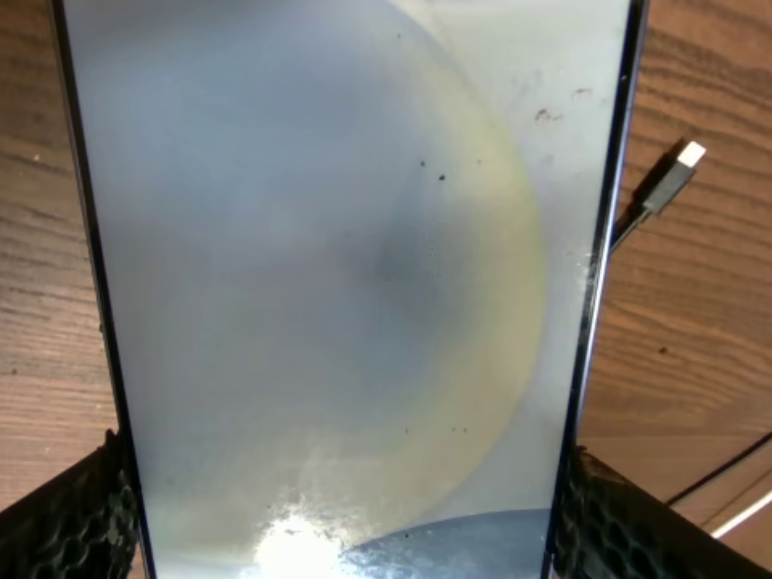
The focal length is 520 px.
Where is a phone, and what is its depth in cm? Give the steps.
Position in the image: (348, 153)
Opposite edges: (98, 289), (600, 289)
Size in pixels = 600 - 98 = 502 px
Physical size ≈ 7.3 cm
Depth = focal length × physical size / size in pixels = 520 × 7.3 / 502 = 7.6 cm
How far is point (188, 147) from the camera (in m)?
0.069
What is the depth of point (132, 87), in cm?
6.7
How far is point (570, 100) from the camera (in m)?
0.066
